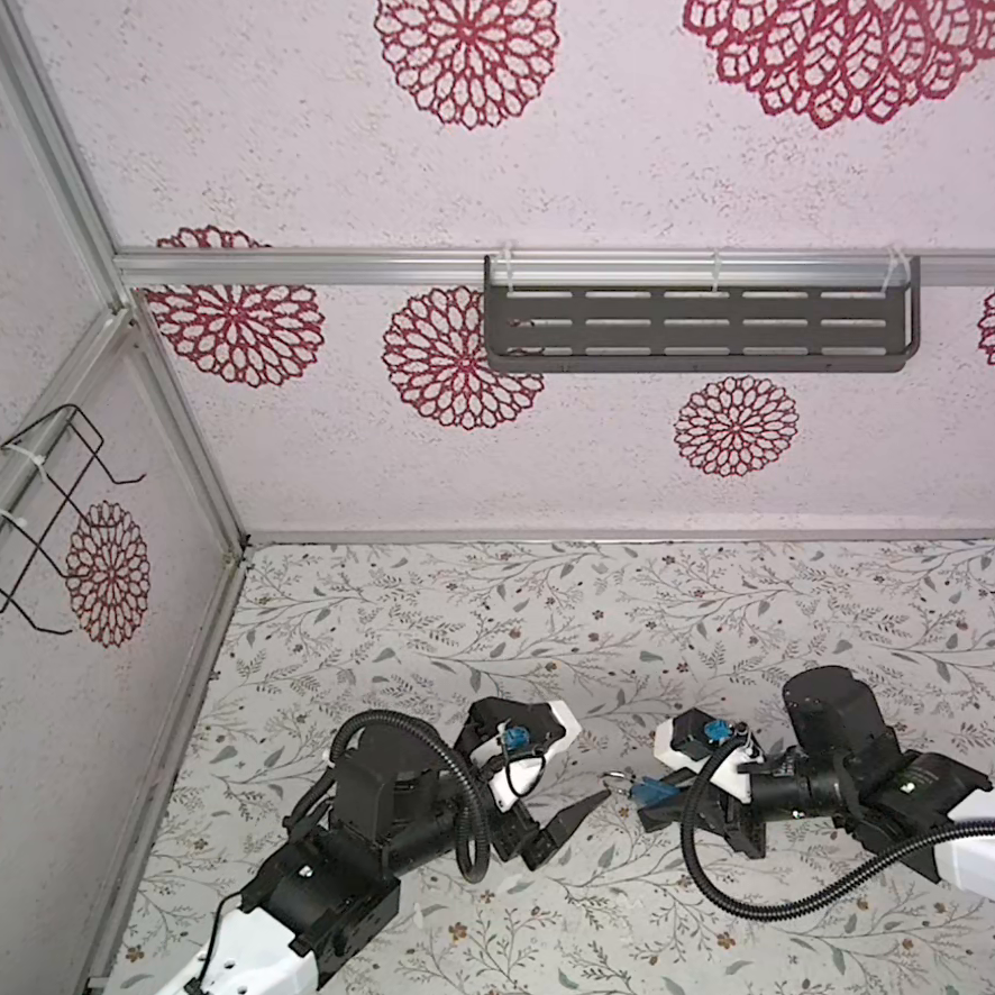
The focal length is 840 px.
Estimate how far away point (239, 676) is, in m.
1.08
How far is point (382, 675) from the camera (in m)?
1.08
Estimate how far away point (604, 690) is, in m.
1.07
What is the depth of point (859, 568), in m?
1.21
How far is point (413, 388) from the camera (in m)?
1.09
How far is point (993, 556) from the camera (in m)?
1.22
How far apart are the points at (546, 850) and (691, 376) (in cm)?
67.2
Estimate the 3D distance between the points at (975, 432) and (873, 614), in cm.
28.7
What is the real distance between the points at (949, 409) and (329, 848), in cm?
96.1
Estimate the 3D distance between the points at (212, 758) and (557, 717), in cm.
58.7
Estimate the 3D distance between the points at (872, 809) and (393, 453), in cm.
82.0
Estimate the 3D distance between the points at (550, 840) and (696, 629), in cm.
53.1
